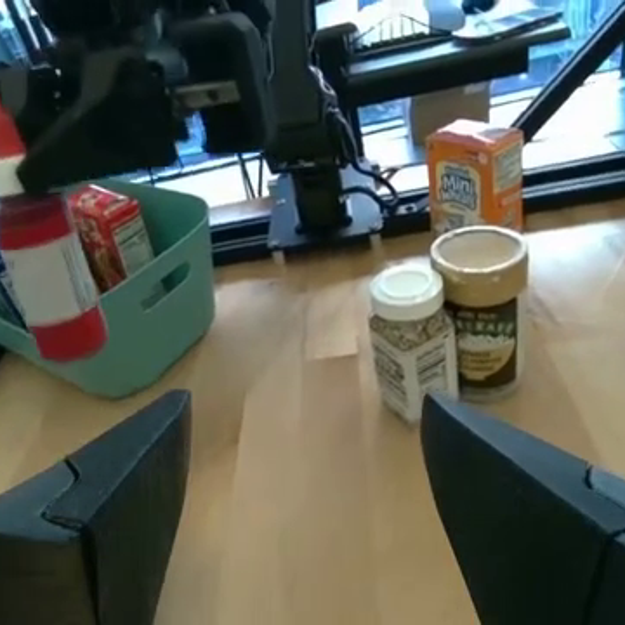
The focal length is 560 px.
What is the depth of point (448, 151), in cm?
49.3
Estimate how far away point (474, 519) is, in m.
0.085
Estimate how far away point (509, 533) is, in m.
0.076
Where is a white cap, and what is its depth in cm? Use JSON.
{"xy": [408, 289], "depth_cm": 34.6}
